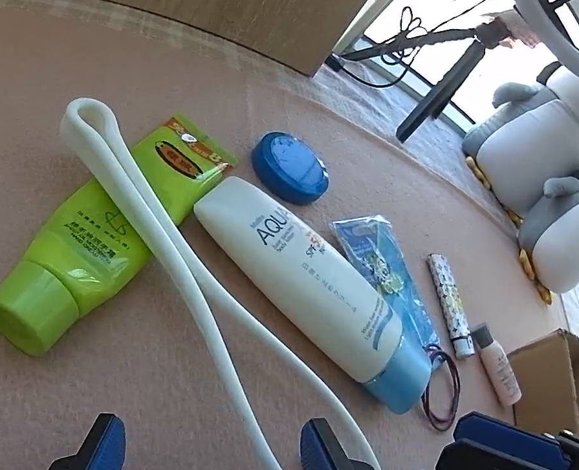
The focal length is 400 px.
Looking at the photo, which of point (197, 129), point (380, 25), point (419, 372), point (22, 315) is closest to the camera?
point (22, 315)

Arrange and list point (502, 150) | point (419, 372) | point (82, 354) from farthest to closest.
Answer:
point (502, 150) → point (419, 372) → point (82, 354)

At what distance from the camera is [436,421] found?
0.718 feet

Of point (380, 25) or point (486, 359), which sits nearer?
point (486, 359)

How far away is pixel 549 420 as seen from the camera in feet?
0.85

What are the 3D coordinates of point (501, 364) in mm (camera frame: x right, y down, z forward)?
(177, 93, 279)

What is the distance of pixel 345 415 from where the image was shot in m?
0.18

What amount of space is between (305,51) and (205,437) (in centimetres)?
32.9

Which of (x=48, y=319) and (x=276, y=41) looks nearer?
(x=48, y=319)

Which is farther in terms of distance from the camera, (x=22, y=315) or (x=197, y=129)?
(x=197, y=129)

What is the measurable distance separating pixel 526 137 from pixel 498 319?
293 millimetres

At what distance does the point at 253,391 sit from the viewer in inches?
6.28

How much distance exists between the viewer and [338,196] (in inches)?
10.84

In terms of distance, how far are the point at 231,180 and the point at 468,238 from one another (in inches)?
11.46

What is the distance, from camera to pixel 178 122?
21.5cm

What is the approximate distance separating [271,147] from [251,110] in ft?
0.17

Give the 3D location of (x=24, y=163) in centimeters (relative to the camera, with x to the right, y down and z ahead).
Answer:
(-11.8, -3.9, 15.3)

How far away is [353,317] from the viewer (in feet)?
0.59

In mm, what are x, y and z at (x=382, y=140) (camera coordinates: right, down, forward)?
(90, -92, 370)

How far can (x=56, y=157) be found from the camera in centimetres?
16.4

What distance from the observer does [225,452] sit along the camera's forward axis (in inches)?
5.42

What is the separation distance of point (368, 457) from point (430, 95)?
1.187ft

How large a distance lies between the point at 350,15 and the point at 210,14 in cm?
12.3
